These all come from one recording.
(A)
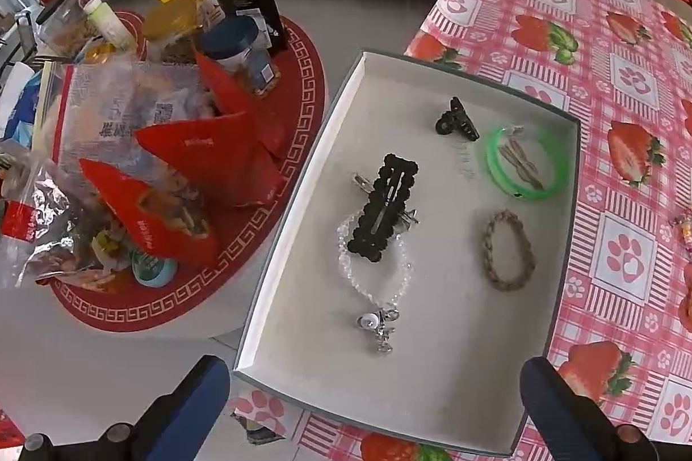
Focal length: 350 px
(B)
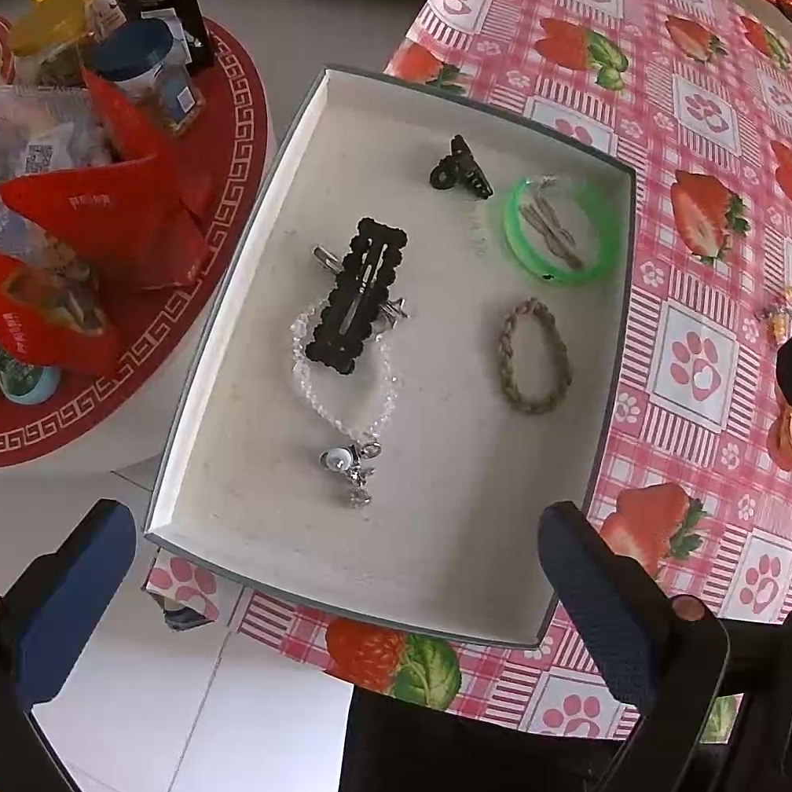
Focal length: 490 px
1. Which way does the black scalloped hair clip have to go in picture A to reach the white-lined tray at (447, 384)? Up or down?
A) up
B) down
B) down
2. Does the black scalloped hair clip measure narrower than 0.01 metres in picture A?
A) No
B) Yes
A) No
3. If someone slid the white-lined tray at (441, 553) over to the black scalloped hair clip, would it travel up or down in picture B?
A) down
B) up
B) up
